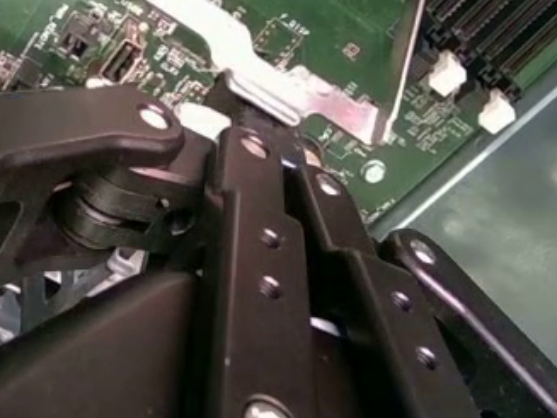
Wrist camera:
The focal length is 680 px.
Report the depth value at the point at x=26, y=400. Approximately 6.1 cm
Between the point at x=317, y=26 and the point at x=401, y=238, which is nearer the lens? The point at x=401, y=238
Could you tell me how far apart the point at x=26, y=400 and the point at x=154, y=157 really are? Approximately 5.4 cm
